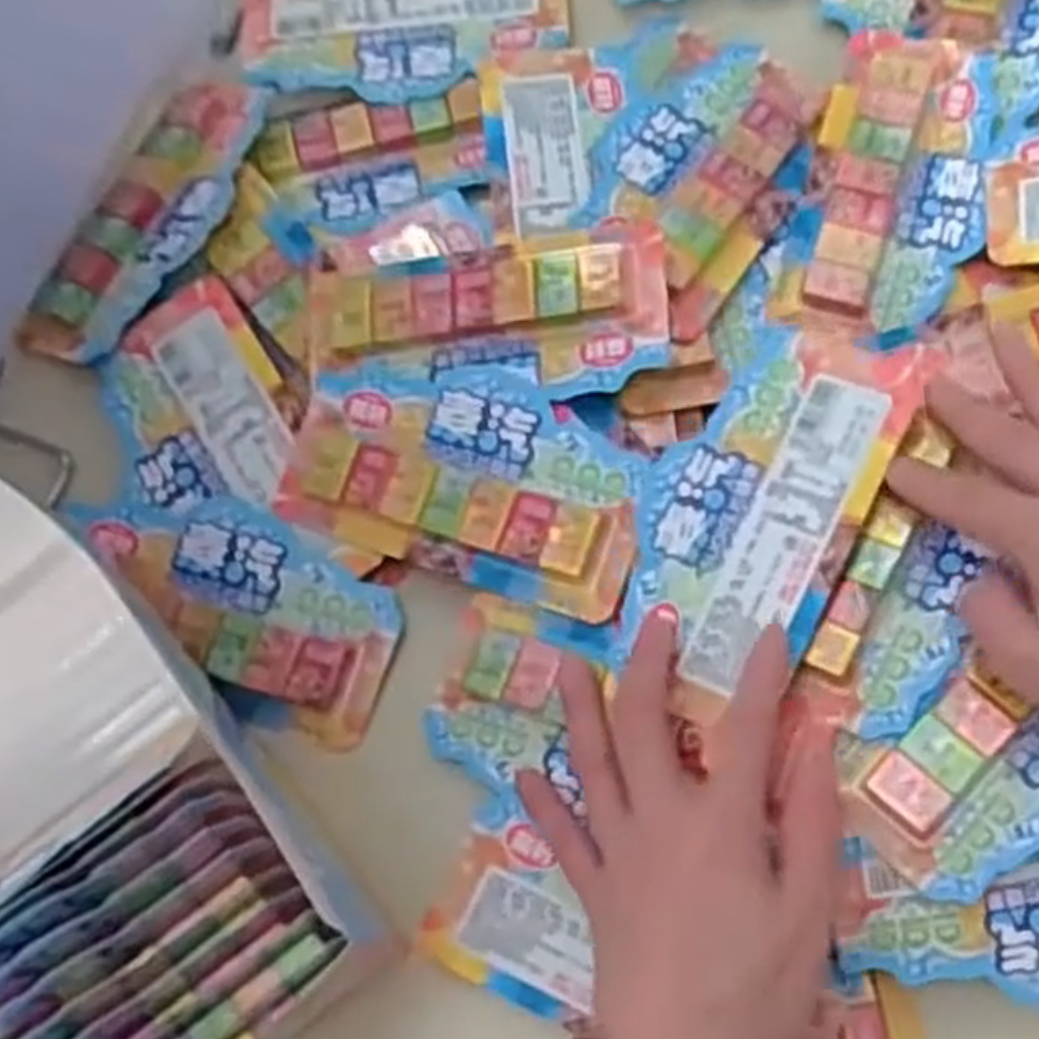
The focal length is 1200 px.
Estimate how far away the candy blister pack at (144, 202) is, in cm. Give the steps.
Opposite edges: (244, 80), (56, 360)
True span ≈ 14.2 cm
Apparent span = √((244 - 56)² + (360 - 80)²) = 337 px
Distance = focal length × true span / apparent span = 1200 × 14.2 / 337 = 50.6 cm
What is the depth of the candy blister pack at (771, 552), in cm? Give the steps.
Opposite edges: (856, 344), (679, 711)
True span ≈ 14.6 cm
Apparent span = √((856 - 679)² + (711 - 344)²) = 407 px
Distance = focal length × true span / apparent span = 1200 × 14.6 / 407 = 43.0 cm
